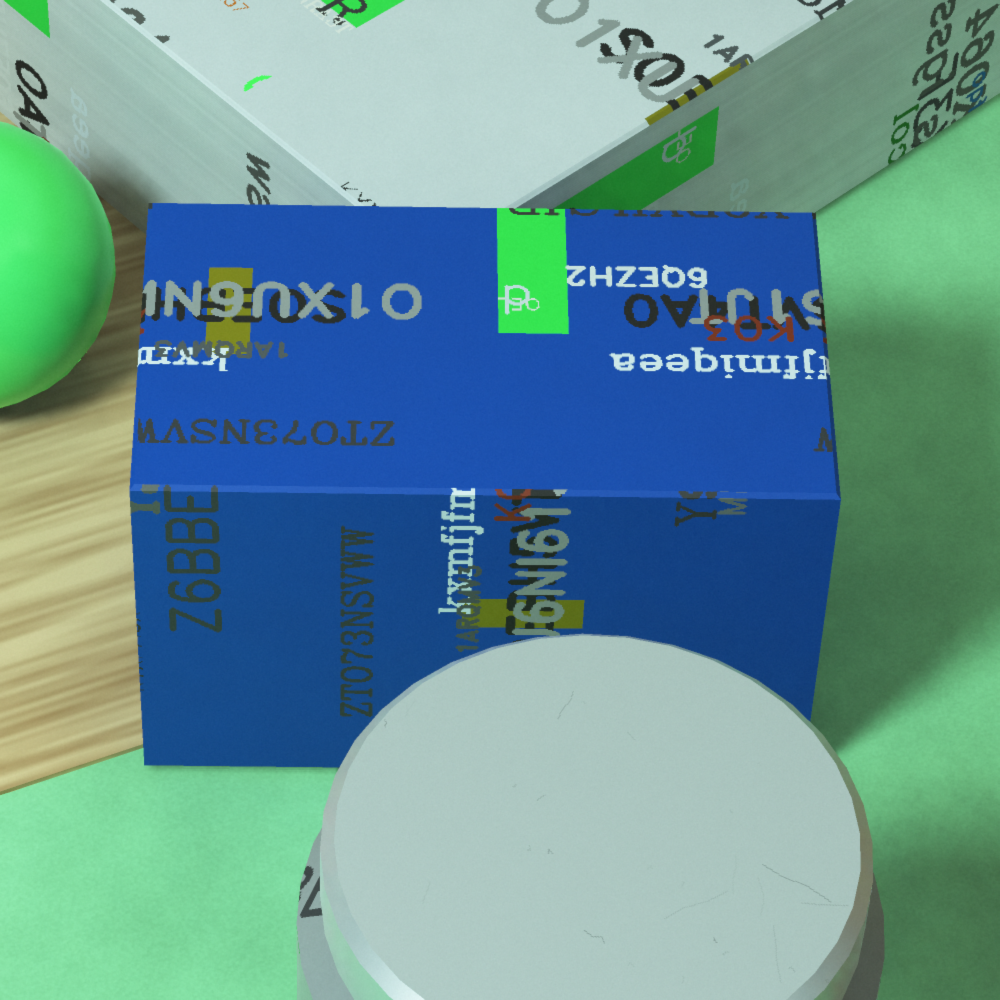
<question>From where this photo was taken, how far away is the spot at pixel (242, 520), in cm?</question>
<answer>70.3 cm</answer>
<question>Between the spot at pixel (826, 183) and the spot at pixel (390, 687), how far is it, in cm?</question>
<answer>17.5 cm</answer>
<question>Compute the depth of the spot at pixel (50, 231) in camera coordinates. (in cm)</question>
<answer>77.7 cm</answer>
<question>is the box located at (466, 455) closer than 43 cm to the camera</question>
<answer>no</answer>
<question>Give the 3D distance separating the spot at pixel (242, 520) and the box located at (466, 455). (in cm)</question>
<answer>4.0 cm</answer>
